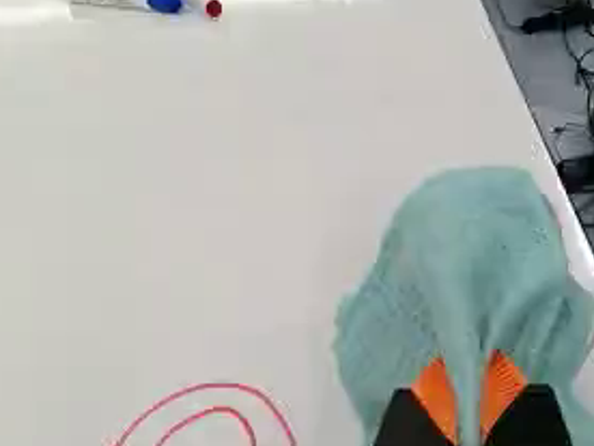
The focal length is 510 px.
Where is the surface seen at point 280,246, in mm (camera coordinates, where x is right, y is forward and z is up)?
(-9, 372, -17)

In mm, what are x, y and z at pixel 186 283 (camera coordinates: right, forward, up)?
(-67, 368, -40)

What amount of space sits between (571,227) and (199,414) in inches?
10.34

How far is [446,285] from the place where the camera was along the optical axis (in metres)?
0.18

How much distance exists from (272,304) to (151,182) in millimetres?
150

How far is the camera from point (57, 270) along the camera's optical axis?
398 mm

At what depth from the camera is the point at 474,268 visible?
7.35 inches

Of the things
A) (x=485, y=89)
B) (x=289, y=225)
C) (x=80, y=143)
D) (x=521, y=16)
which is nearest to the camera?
(x=289, y=225)

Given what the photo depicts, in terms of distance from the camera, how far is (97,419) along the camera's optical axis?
0.32 metres

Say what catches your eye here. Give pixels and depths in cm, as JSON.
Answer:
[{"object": "bunched towel", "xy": [478, 253], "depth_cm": 19.1}]

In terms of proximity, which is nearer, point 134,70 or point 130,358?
point 130,358

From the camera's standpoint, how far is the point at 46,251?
0.41 metres

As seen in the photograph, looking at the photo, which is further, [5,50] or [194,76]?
[5,50]

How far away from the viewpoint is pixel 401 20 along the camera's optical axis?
20.58 inches

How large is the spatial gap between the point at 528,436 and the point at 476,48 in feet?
1.41

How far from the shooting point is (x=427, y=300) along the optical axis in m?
0.18

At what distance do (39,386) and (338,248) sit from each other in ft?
0.61

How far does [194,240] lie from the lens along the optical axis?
0.39 meters
